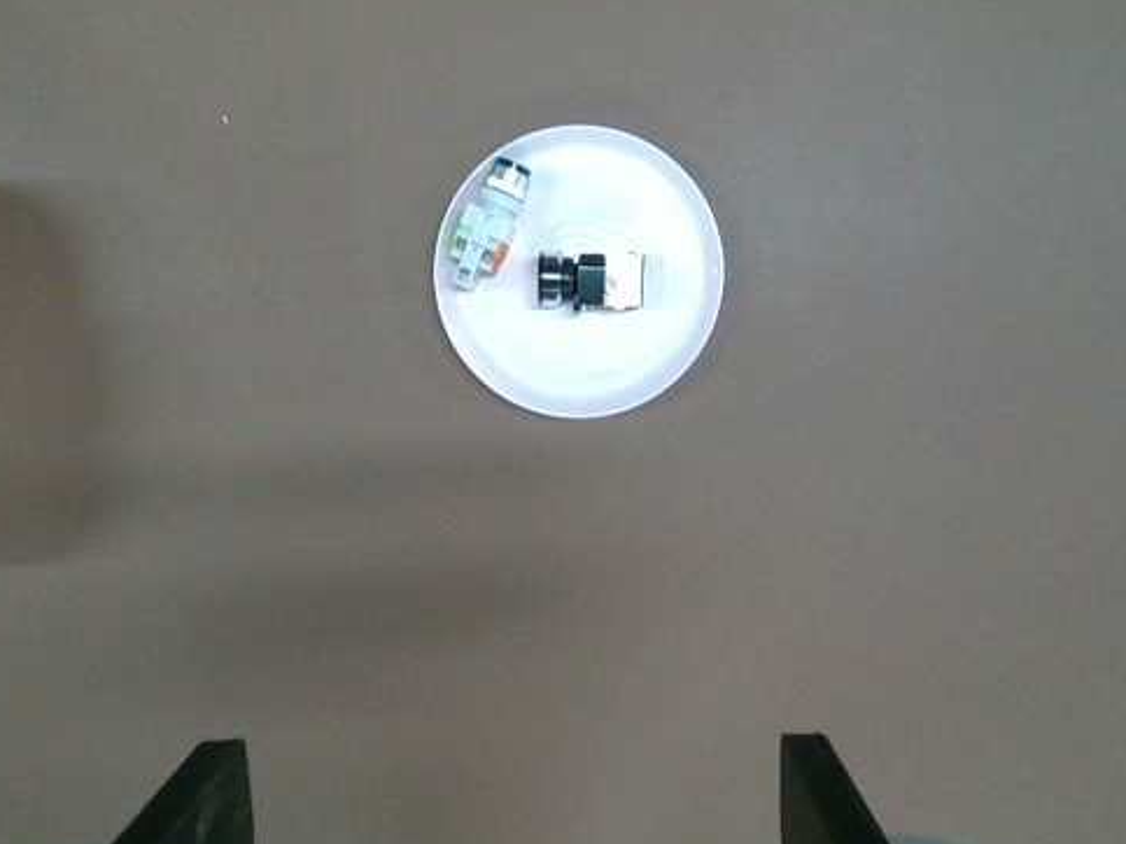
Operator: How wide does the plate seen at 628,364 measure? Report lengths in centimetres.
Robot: 18.4 cm
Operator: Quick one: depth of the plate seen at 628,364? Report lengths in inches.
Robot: 23.5 in
